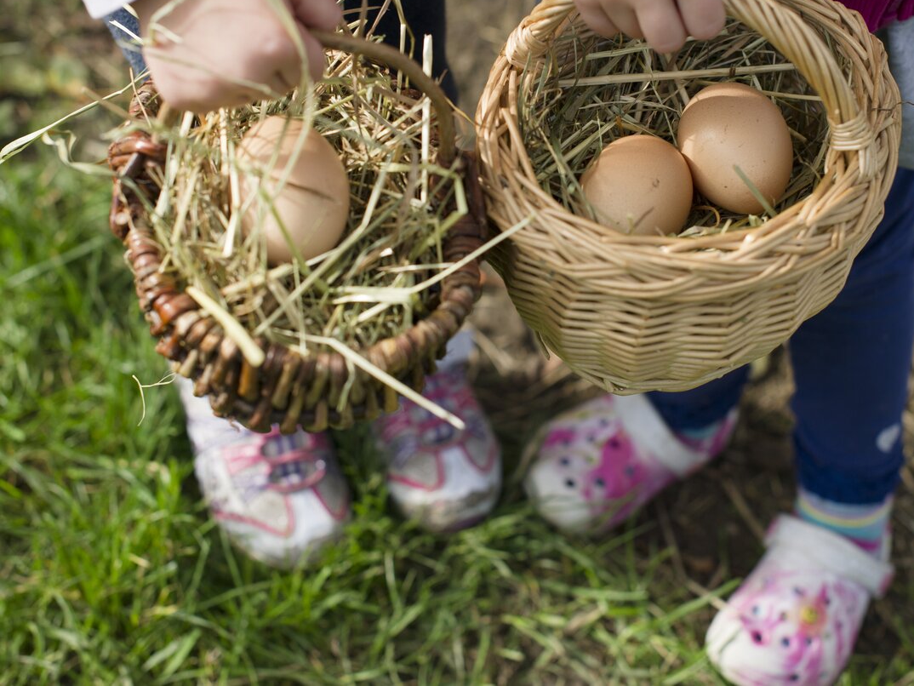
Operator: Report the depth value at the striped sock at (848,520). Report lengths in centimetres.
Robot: 92.4cm
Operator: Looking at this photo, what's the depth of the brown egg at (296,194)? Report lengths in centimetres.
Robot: 63.6cm
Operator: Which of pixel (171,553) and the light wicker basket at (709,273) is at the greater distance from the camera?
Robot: pixel (171,553)
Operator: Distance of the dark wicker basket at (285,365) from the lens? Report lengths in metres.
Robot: 0.593m
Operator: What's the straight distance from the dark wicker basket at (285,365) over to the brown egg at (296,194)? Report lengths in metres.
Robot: 0.081m
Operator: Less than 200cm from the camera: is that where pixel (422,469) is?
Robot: yep
